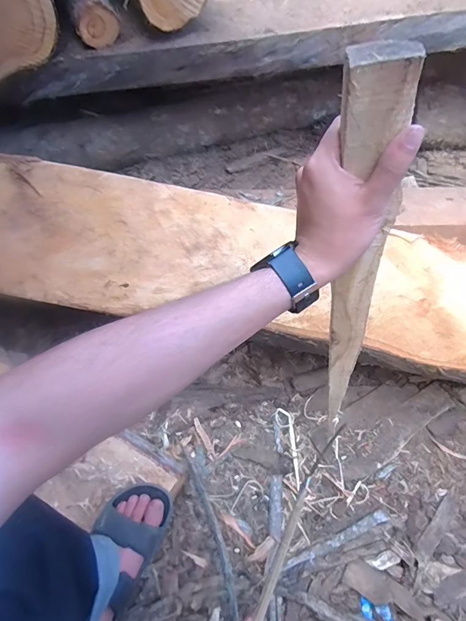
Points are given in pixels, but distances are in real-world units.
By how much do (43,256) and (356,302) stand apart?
627 millimetres

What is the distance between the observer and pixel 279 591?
74.7cm

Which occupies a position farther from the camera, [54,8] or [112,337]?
[54,8]

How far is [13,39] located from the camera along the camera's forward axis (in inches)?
33.66

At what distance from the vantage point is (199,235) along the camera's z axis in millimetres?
741

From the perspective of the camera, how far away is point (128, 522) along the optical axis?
1.945 ft

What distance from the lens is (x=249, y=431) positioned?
0.900 metres

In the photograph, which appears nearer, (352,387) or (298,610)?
(298,610)

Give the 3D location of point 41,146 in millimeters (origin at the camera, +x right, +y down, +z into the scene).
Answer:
(-579, -496, 1135)

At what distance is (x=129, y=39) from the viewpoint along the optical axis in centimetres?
99.7

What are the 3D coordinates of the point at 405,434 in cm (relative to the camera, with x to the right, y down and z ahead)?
(41.2, 29.6, 89.8)

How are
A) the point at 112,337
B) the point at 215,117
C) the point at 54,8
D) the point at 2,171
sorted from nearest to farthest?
the point at 112,337 → the point at 2,171 → the point at 54,8 → the point at 215,117

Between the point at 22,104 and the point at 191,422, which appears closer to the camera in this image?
the point at 191,422

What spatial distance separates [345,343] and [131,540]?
44.0cm

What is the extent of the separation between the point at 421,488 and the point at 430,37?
1081 millimetres

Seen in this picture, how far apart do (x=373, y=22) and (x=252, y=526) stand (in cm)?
120.3

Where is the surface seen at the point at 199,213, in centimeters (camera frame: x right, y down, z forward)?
(-6.6, -19.5, 74.9)

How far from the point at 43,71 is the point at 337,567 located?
1.357 metres

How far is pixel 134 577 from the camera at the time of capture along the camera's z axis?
1.874 feet

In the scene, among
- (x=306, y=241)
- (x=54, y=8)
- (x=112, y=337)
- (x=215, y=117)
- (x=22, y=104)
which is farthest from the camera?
(x=215, y=117)

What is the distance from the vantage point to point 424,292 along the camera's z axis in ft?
2.408

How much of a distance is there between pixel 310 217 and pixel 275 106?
3.717 ft

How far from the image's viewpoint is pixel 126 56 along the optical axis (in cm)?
94.4
